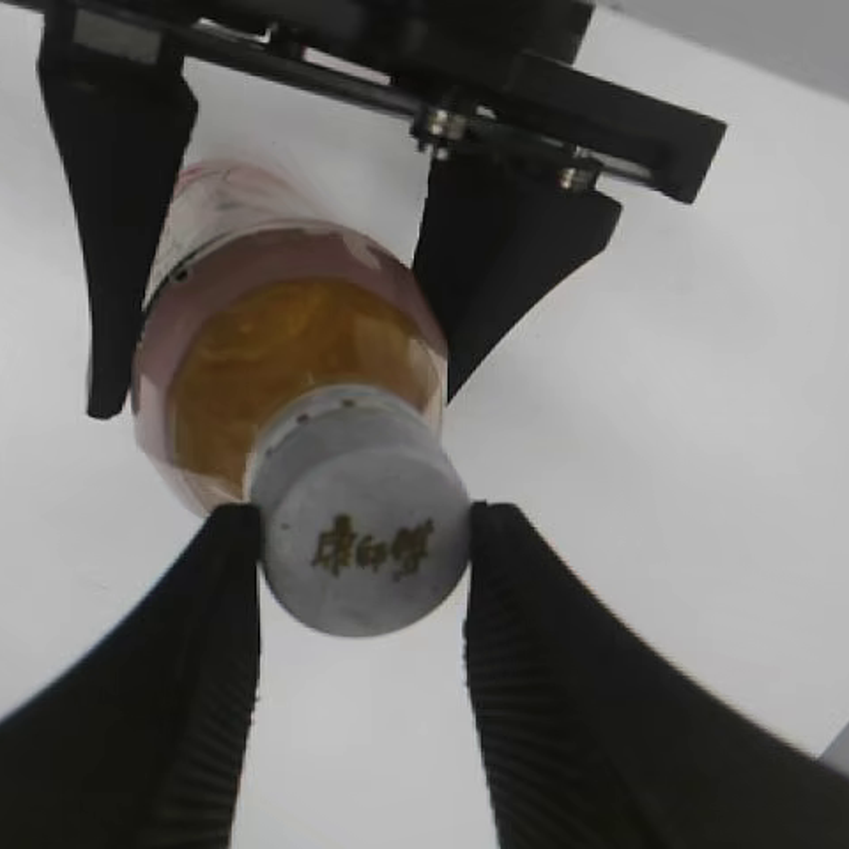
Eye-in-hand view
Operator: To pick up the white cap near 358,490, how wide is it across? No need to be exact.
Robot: In reality, the white cap near 358,490 is 1 in wide.
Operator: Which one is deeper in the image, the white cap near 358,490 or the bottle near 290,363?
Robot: Of the bottle near 290,363 and the white cap near 358,490, the more remote from the camera is the bottle.
